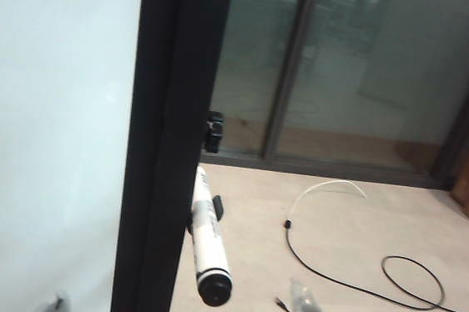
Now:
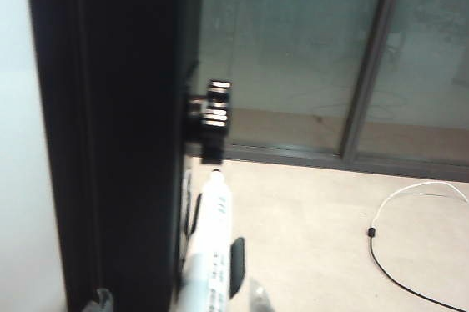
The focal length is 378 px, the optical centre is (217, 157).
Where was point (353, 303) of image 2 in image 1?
[272, 286]
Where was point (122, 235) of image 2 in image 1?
[166, 185]
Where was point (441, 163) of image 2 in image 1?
[345, 163]
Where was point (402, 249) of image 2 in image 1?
[313, 238]
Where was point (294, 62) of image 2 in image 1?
[222, 69]
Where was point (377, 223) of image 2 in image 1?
[292, 216]
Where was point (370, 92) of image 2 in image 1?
[288, 99]
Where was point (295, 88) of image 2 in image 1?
[223, 92]
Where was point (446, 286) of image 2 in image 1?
[348, 268]
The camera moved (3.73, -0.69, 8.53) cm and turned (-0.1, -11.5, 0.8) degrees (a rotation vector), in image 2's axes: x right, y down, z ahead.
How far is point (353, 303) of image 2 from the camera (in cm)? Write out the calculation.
In image 1: (272, 286)
Lens distortion: small
Corrected for the turn = (272, 286) rotated by (0.1, 11.5, -0.8) degrees = (355, 291)
Parallax in y = 291 - 303 = -12 px
Pixels from centre = 291 - 157 = 134 px
Depth = (focal length * move down - pixels from centre * move ahead) / parallax = (378 * (-0.69) - 134 * 8.53) / (-12) = (-260.82 - 1143.02) / (-12) = -1403.84 / (-12) = 117.0 cm
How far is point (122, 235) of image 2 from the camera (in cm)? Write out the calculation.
In image 1: (166, 185)
Lens distortion: small
Corrected for the turn = (166, 185) rotated by (0.1, 11.5, -0.8) degrees = (243, 184)
Parallax in x = 243 - 122 = 121 px
Pixels from centre = 243 - 217 = 26 px
Depth = (focal length * move right - pixels from centre * move ahead) / parallax = (378 * 3.73 - 26 * 8.53) / 121 = (1409.94 - 221.78) / 121 = 1188.16 / 121 = 9.8 cm
